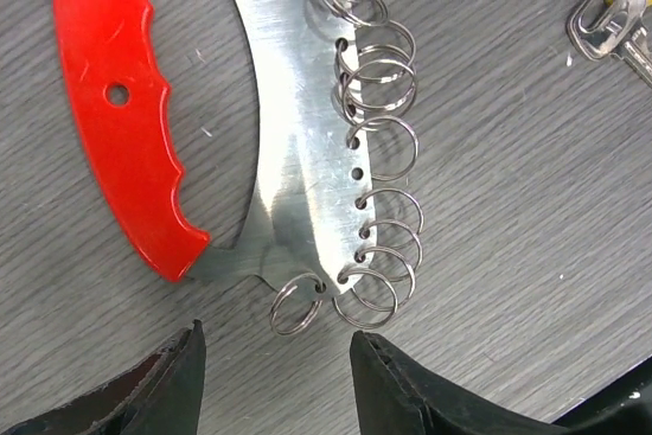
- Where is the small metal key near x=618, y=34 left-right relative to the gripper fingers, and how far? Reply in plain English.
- The left/right gap between the gripper fingers and the small metal key near x=618, y=34 measures 4.6 in to the right.
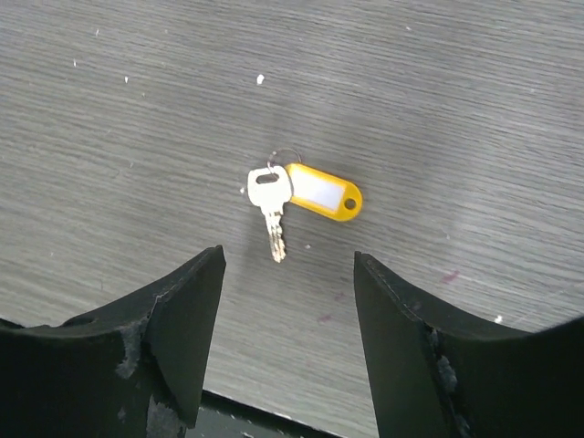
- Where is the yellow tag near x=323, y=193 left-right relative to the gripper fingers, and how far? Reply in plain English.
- The left/right gap between the gripper fingers and the yellow tag near x=323, y=193 measures 0.7 in to the right.
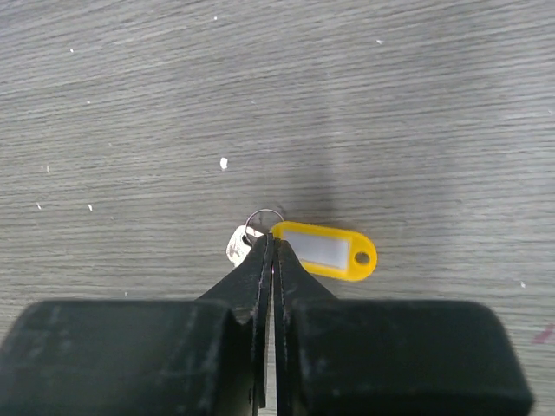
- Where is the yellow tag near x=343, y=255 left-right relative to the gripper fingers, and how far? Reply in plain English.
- The left/right gap between the gripper fingers and the yellow tag near x=343, y=255 measures 1.2 in to the right.
